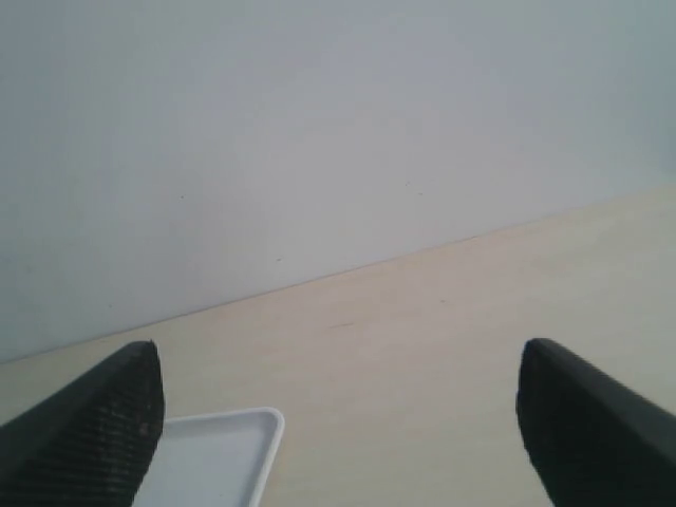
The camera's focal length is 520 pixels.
Question: delta depth pixel (293, 191) vs pixel (133, 399)? Answer in m.
Answer: ~0.577 meters.

Question: So which is further, pixel (612, 408) or pixel (582, 304)?
Answer: Pixel (582, 304).

Question: Which has the larger distance to the camera, pixel (622, 232) or pixel (315, 481)?
Answer: Pixel (622, 232).

